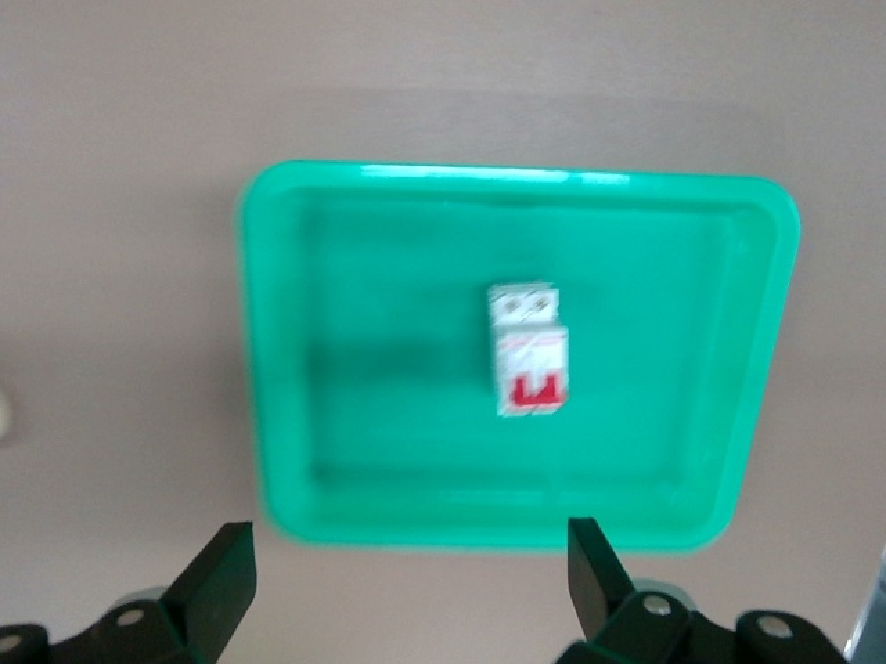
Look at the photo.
**Please tell me the depth of the circuit breaker as seen from the camera. Report lengths in centimeters. Not visible? Then just say NOT_FOUND.**
30.1 cm

